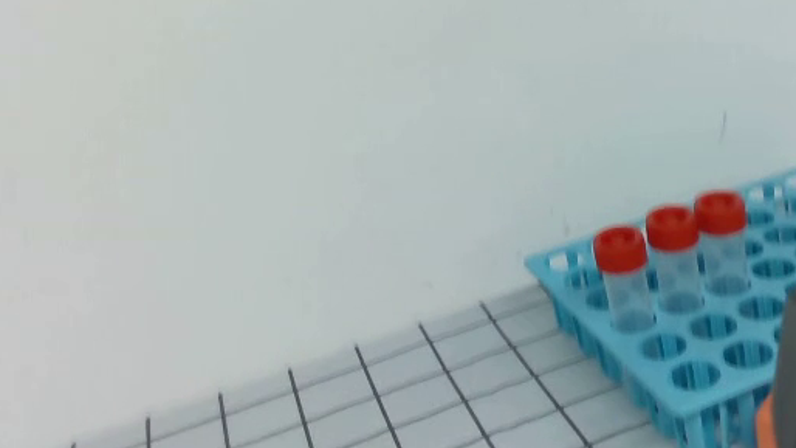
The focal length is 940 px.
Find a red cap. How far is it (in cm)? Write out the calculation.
Location: (620, 247)
Edge pixels: (593, 248), (645, 248)
Apparent size = 645 - 593 = 52 px
Real size ≈ 2.7 cm
Depth = focal length * real size / apparent size = 940 * 2.7 / 52 = 48.8 cm
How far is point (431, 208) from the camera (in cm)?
64.0
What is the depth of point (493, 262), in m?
0.67
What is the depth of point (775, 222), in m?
0.62
